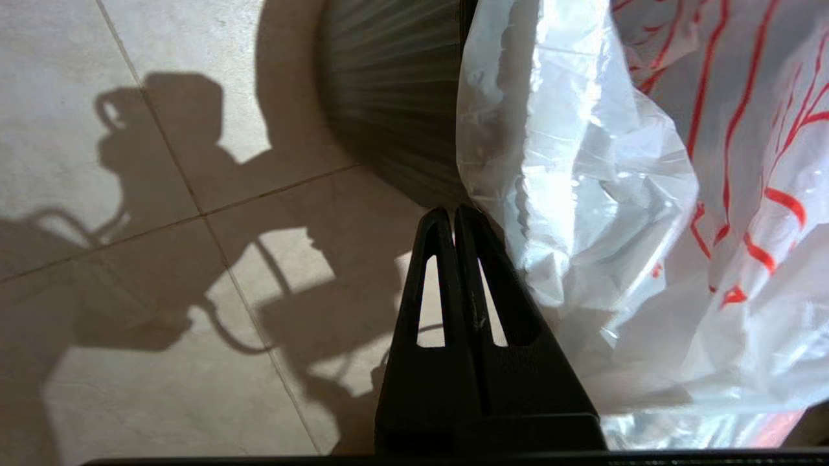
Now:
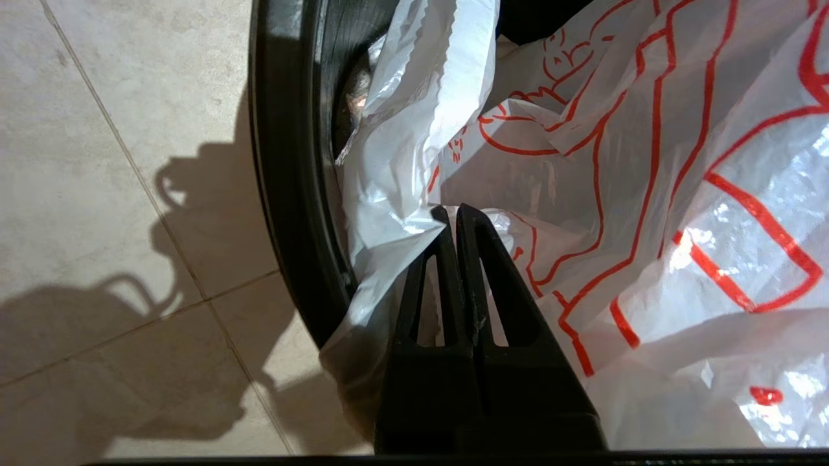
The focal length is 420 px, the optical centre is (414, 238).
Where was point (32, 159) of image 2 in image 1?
[34, 61]
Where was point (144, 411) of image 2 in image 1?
[139, 314]
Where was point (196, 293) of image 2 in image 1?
[193, 208]
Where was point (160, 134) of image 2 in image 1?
[164, 49]
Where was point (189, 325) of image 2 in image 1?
[185, 238]
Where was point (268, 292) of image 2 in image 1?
[260, 213]
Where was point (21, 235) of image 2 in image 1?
[23, 137]
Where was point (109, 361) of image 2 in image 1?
[108, 265]
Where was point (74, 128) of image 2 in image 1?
[78, 34]
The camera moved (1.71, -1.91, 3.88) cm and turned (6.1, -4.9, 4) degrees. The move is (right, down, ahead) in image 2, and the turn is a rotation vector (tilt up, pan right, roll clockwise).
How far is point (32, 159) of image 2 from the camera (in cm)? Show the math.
In image 1: (34, 61)
Lens distortion: small
With the camera's turn undone = (34, 61) rotated by (-6.1, 4.9, -4) degrees = (97, 144)
Shift in x = 97 − 32 = 65 px
Pixels from centre = 97 − 414 = -317 px
Depth = (focal length × move right − pixels from centre × move ahead) / shift = (420 × 1.71 − (-317) × 3.88) / 65 = (718.2 − (-1229.96)) / 65 = 1948.16 / 65 = 30.0 cm
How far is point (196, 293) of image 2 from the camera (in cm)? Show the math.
In image 1: (193, 208)
Lens distortion: small
With the camera's turn undone = (193, 208) rotated by (-6.1, 4.9, -4) degrees = (237, 267)
Shift in x = 237 − 196 = 41 px
Pixels from centre = 237 − 414 = -177 px
Depth = (focal length × move right − pixels from centre × move ahead) / shift = (420 × 1.71 − (-177) × 3.88) / 41 = (718.2 − (-686.76)) / 41 = 1404.96 / 41 = 34.3 cm
